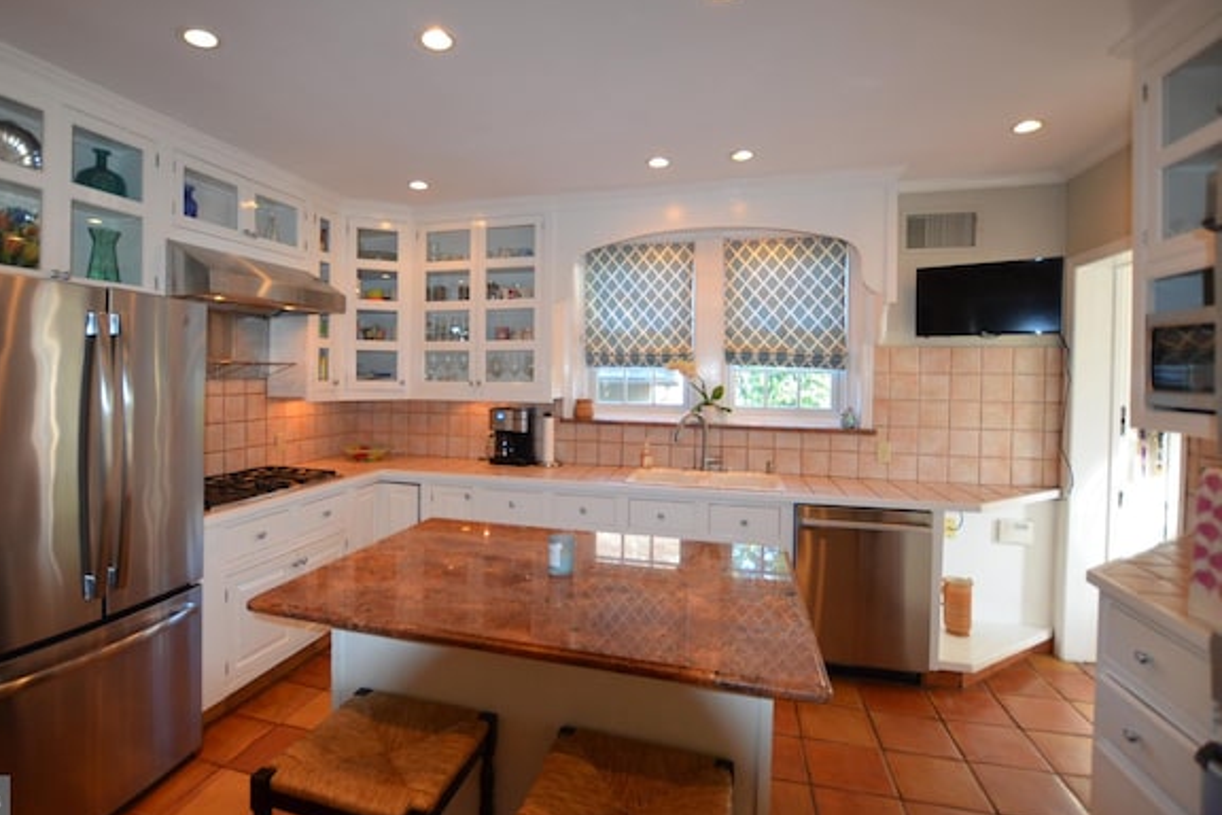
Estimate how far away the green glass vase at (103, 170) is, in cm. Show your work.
Edges: (74, 180), (125, 181)
True span ≈ 19.7 cm
Apparent span = √((125 − 74)² + (181 − 180)²) = 51 px
Focal length ≈ 580 px
Depth = focal length × true span / apparent span = 580 × 19.7 / 51 = 224.0 cm
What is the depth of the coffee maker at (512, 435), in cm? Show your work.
Edges: (512, 406), (512, 465)
True span ≈ 37.0 cm
Apparent span = 465 − 406 = 59 px
Depth = focal length × true span / apparent span = 580 × 37.0 / 59 = 363.7 cm
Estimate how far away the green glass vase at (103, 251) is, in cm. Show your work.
Edges: (106, 227), (103, 281)
True span ≈ 20.9 cm
Apparent span = √((106 − 103)² + (281 − 227)²) = 54 px
Depth = focal length × true span / apparent span = 580 × 20.9 / 54 = 224.5 cm
